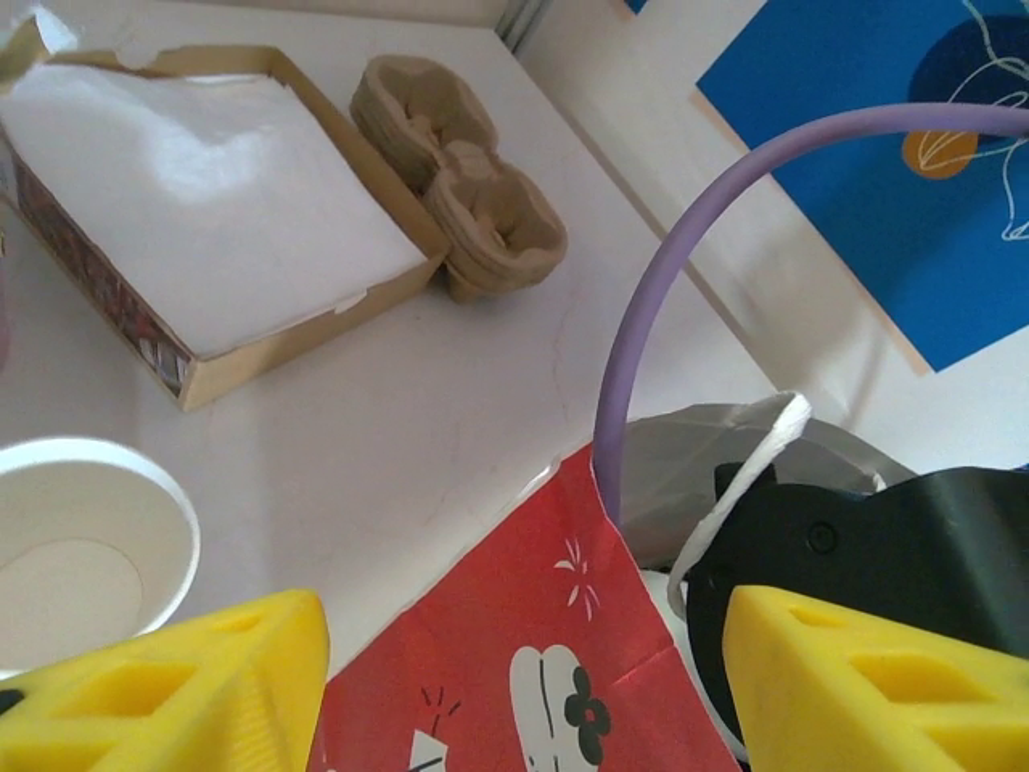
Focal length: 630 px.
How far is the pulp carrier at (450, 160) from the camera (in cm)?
51.4
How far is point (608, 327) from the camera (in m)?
0.616
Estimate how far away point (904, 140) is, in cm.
61.9
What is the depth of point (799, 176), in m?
0.689
